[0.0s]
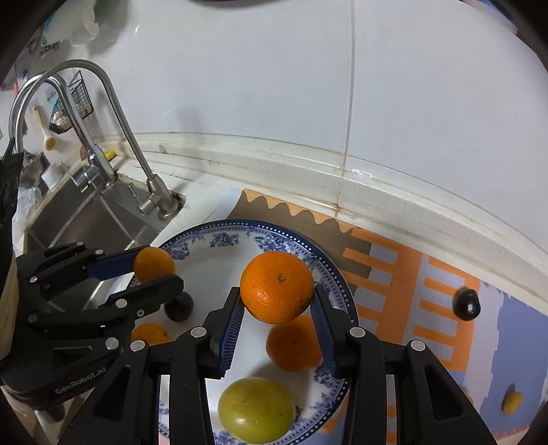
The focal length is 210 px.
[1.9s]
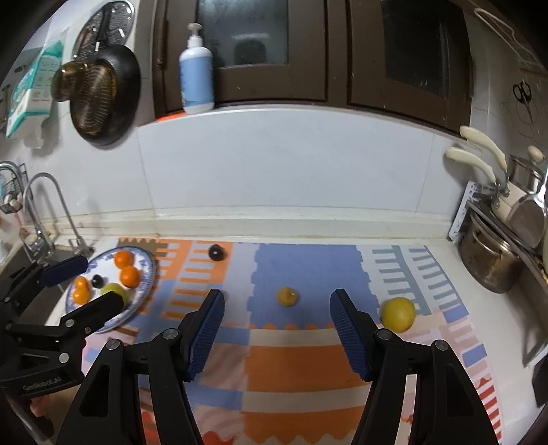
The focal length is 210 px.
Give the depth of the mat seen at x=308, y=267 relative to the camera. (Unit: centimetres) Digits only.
34.9
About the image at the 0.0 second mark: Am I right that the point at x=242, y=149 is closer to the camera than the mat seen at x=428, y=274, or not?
No
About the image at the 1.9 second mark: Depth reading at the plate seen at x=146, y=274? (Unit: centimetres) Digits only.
31.4
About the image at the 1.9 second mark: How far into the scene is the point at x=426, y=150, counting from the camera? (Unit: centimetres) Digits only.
31.5
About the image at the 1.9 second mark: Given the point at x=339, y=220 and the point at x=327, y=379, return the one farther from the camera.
point at x=339, y=220
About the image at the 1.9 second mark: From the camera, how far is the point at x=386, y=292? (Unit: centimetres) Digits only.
29.8
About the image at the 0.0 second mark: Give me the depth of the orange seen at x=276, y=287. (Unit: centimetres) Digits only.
9.8
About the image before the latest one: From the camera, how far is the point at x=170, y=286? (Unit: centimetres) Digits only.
11.9
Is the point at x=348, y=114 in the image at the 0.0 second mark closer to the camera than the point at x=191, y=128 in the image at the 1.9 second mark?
Yes
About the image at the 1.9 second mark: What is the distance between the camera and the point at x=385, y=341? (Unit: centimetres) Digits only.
6.6
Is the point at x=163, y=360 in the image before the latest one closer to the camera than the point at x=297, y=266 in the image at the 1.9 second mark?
Yes
